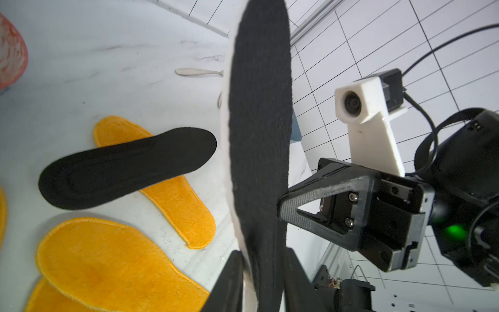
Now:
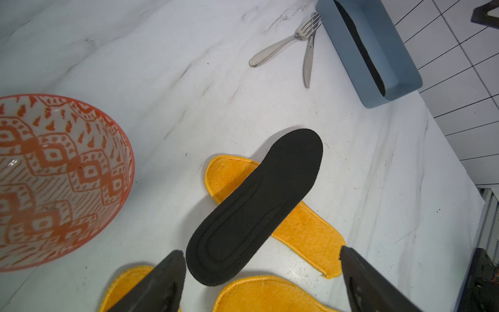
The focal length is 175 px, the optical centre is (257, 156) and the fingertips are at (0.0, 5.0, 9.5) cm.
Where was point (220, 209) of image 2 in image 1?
[99, 151]
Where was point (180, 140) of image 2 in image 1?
[83, 90]
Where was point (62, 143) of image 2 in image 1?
out of view
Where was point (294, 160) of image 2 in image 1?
[188, 146]
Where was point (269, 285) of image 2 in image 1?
[125, 232]
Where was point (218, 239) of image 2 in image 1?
[86, 173]
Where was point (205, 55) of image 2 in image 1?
[137, 47]
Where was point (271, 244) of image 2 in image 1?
[143, 203]
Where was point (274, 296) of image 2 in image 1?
[127, 243]
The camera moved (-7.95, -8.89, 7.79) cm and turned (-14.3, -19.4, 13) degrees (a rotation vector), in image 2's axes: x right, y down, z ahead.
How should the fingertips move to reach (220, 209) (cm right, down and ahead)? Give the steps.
Same point in image 1: (99, 151)
Lens distortion: small
Without the rotation = (99, 151) rotated by (14.3, 19.4, -13) degrees = (180, 135)
Parallax in y = 135 − 209 = -74 px
Pixels from centre = 135 − 156 = -21 px
Depth = (focal length × move down − pixels from centre × move ahead) / parallax = (175 × (-8.89) − (-21) × 7.79) / (-74) = (-1555.75 − (-163.59)) / (-74) = -1392.16 / (-74) = 18.8 cm
Right of the camera ≈ -4.0 cm
Down from the camera ≈ 5.4 cm
Offset = (right, down, depth) − fingertips = (-4.0, 5.4, 18.8) − (0.0, 5.0, 9.5) = (-4.0, 0.4, 9.3) cm
Between the fingers? no
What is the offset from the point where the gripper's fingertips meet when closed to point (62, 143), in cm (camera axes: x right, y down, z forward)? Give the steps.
Same point in image 1: out of view, so can't triangulate
Depth by eye ≈ 16.1 cm
Right of the camera = (x − centre x) × depth / focal length = (62 − 257) × 16.1 / 175 = -17.9 cm
Down from the camera = (y − centre y) × depth / focal length = (143 − 156) × 16.1 / 175 = -1.2 cm
Offset = (right, down, depth) − fingertips = (-17.9, -1.2, 16.1) − (0.0, 5.0, 9.5) = (-17.9, -6.2, 6.6) cm
Between the fingers? no
